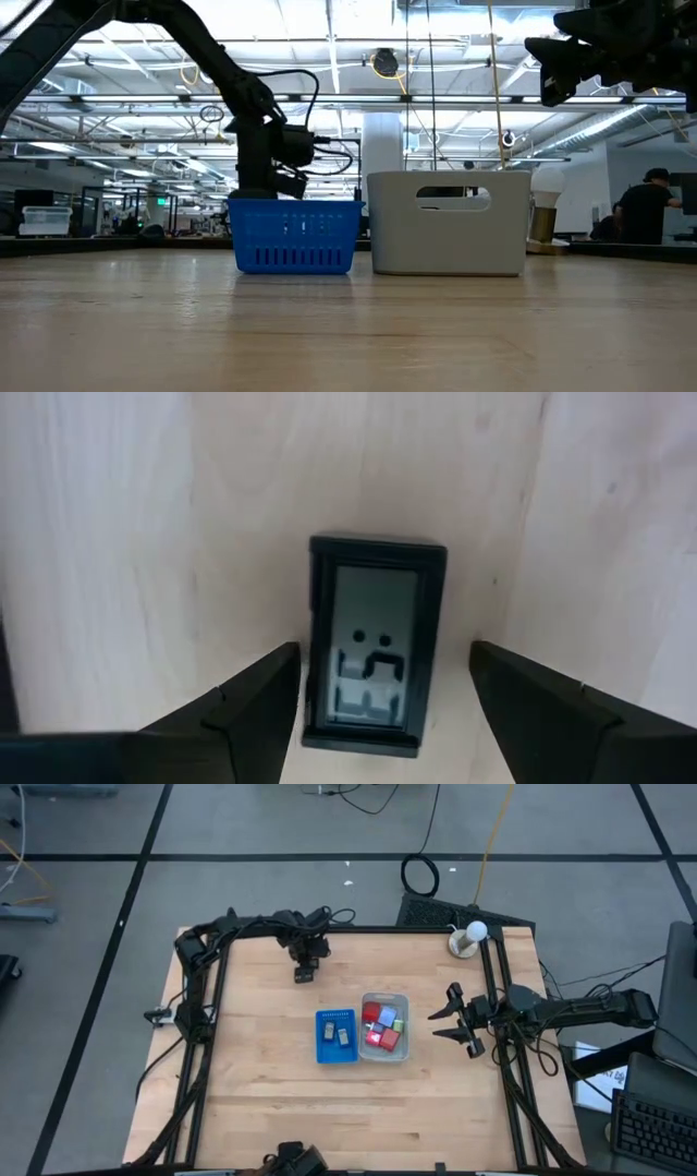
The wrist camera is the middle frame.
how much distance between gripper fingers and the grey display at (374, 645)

1.3 cm

